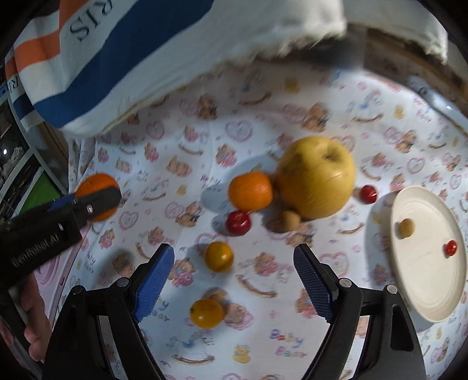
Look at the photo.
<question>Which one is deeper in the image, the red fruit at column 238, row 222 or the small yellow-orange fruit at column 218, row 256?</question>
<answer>red fruit</answer>
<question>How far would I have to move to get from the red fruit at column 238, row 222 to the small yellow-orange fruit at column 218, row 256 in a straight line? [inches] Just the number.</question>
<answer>1.7</answer>
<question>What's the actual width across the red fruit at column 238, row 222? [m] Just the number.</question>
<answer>0.027</answer>
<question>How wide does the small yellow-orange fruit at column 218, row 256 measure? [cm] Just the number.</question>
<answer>2.8</answer>
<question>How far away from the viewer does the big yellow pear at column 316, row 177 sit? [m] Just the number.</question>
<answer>0.144</answer>
